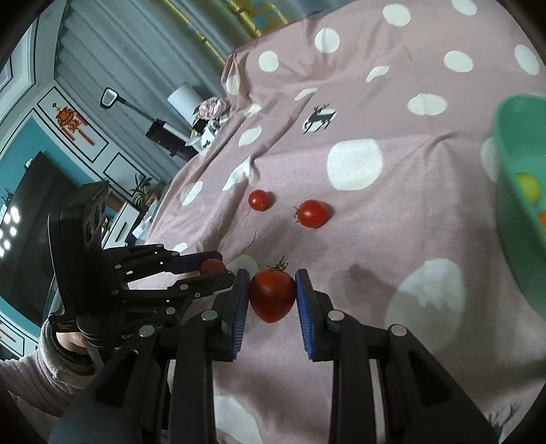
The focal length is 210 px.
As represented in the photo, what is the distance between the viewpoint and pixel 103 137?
161.0 centimetres

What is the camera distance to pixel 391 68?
0.962 ft

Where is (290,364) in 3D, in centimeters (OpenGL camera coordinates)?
(1.3, -11.6, -14.4)

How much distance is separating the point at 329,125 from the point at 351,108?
0.06 m

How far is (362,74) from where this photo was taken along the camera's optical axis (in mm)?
361

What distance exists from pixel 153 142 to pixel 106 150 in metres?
0.71

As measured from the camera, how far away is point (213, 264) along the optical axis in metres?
0.19

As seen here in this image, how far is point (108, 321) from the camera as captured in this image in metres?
0.10

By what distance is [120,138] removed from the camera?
5.416 feet

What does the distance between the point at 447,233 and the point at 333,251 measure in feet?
0.34

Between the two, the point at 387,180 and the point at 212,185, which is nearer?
the point at 387,180

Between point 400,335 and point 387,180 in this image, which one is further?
point 387,180

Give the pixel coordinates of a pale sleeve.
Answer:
(58, 355)

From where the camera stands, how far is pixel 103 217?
0.459 feet

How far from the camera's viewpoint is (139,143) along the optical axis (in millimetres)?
1684

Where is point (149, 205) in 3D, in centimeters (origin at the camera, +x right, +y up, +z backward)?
(-137.0, 19.9, -202.0)

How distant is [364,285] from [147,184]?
2518 mm

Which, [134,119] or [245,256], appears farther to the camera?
[134,119]
